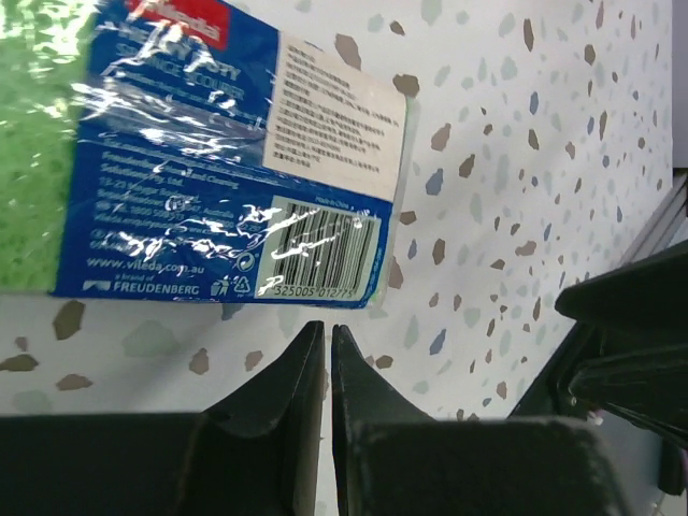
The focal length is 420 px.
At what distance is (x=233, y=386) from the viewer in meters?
0.185

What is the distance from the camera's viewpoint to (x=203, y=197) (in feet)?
0.321

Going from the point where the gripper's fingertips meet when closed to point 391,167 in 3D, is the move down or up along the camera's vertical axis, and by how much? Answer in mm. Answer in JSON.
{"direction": "up", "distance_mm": 55}

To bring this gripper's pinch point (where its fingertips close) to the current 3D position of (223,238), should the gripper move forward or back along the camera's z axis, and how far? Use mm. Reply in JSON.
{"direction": "back", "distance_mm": 45}

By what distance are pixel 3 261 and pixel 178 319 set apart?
9.1cm

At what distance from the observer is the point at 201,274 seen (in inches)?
3.96

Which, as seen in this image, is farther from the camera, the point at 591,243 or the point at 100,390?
the point at 591,243

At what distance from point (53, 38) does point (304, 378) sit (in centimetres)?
8.3

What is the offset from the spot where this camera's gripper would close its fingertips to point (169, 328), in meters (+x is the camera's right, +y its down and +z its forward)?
(-0.063, 0.002, 0.015)

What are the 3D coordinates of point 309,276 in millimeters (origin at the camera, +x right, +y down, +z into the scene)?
(-12, 4, 122)

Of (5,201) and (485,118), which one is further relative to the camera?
(485,118)

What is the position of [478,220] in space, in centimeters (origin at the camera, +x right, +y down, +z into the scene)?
(8.6, -2.7, 28.2)

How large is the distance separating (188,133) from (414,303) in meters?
0.184

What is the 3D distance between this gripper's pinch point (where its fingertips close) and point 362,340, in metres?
0.085

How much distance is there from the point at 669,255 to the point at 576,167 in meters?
0.210

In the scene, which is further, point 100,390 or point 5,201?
point 100,390

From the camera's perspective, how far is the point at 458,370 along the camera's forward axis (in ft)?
0.963

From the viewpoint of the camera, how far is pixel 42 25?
7.6cm

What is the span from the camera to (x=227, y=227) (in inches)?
4.05

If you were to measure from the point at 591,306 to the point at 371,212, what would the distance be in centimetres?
12.8

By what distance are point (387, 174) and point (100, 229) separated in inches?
3.26

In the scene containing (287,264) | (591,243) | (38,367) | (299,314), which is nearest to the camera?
(287,264)

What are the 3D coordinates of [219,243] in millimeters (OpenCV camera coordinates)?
(-32, -4, 102)

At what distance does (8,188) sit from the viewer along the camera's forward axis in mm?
75

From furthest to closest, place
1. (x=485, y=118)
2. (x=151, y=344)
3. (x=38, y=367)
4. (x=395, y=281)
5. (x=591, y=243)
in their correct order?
(x=591, y=243)
(x=485, y=118)
(x=395, y=281)
(x=151, y=344)
(x=38, y=367)

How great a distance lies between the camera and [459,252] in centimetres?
27.3

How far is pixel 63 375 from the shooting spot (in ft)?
0.467
